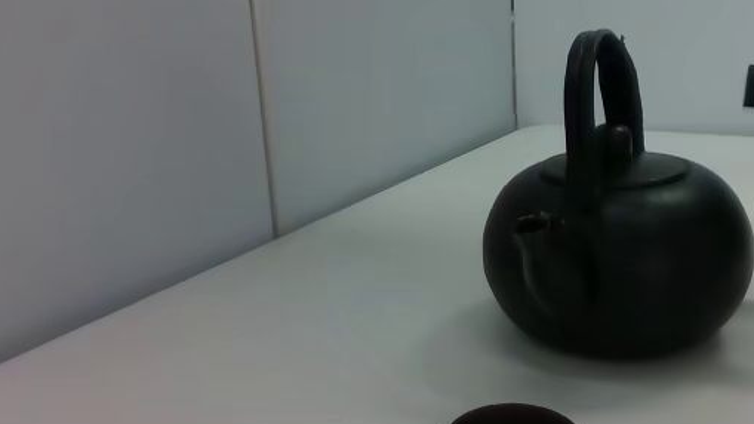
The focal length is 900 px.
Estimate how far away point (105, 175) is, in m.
0.530
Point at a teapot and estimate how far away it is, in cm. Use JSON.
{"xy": [618, 243], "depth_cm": 40.2}
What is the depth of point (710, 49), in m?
0.841
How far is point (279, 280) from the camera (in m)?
0.572
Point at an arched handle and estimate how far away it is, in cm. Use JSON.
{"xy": [602, 45], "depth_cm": 43.7}
